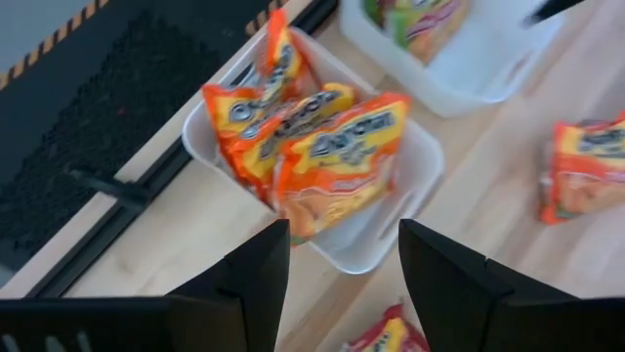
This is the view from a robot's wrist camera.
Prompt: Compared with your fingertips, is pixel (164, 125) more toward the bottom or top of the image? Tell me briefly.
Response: Pixel (164, 125) is nearer the top of the image than the fingertips.

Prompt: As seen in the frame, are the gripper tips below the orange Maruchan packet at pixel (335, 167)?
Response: Yes.

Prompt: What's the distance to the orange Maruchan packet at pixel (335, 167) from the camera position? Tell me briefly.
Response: Maybe 26 cm.

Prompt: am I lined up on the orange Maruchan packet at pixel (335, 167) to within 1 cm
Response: No

